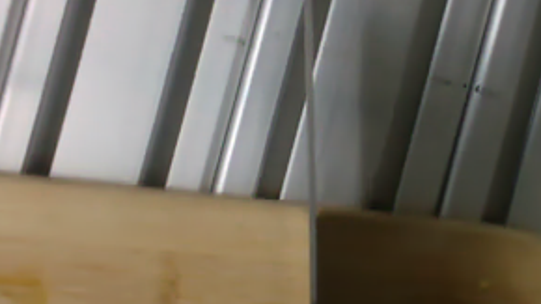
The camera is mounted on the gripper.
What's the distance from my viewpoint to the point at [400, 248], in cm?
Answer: 27.8
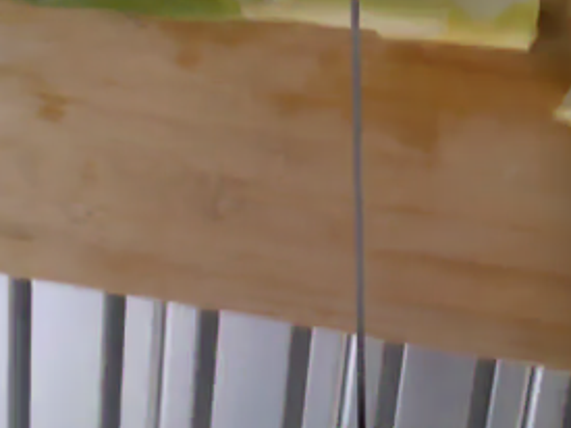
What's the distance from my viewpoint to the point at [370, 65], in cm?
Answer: 34.1
